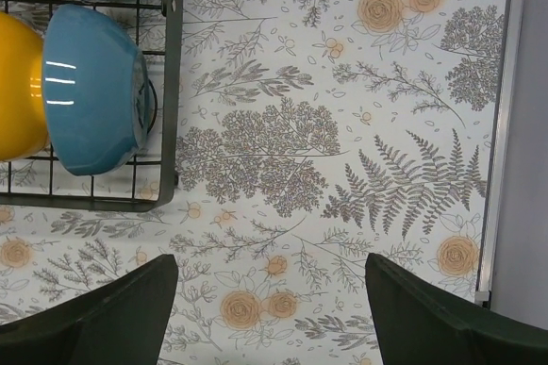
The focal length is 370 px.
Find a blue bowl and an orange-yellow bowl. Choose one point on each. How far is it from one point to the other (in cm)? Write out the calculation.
Blue bowl: pixel (96, 85), depth ≈ 22.6 cm
Orange-yellow bowl: pixel (8, 116), depth ≈ 24.0 cm
Gap across the image ≈ 6.7 cm
Depth gap = 24.0 − 22.6 = 1.4 cm
Straight-line distance = √(gap across the image² + depth gap²) = √(6.7² + 1.4²) = 6.8 cm
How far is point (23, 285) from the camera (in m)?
0.354
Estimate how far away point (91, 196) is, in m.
0.323
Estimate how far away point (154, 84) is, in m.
0.330
